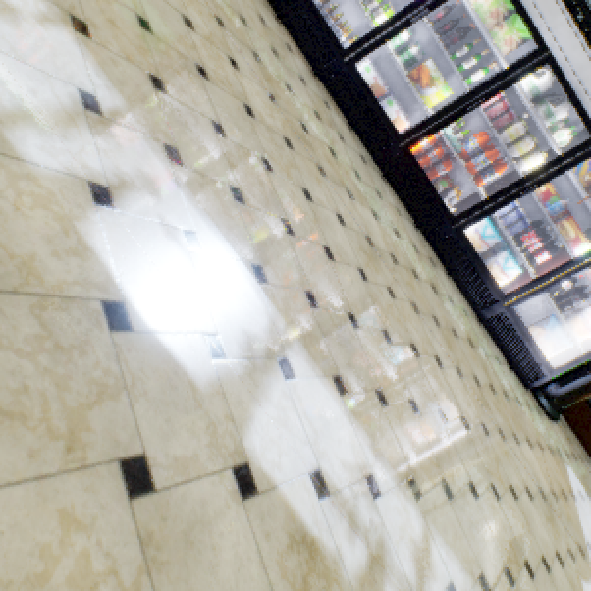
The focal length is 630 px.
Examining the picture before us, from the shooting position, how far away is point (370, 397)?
3.15m

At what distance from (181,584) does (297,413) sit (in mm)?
920

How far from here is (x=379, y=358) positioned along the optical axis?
3544mm

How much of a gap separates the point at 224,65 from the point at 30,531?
303 centimetres

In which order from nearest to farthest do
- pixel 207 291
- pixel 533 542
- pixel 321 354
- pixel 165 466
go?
pixel 165 466 → pixel 207 291 → pixel 321 354 → pixel 533 542

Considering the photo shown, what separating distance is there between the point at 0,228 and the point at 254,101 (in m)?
2.55

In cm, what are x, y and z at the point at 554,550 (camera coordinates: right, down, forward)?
(183, 174, 467)

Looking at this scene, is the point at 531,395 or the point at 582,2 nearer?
the point at 582,2

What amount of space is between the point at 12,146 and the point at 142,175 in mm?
575

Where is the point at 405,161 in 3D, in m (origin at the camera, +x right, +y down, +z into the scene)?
(1.13, -1.38, 6.22)

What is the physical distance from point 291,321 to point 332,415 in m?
0.43

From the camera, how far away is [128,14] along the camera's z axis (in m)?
2.89

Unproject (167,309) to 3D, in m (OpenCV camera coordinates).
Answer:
(-0.40, 0.03, 2.08)

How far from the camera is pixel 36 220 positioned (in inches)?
68.7

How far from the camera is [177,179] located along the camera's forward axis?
8.31ft

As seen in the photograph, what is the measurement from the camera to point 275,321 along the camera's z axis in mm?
2683

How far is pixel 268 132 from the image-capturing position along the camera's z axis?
12.5ft

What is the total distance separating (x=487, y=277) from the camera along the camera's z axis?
21.6 ft

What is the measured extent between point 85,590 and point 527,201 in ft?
21.0

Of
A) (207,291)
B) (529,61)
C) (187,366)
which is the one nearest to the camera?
(187,366)

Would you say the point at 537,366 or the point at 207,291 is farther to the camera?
the point at 537,366

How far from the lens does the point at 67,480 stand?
148 cm

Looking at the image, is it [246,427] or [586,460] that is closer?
[246,427]
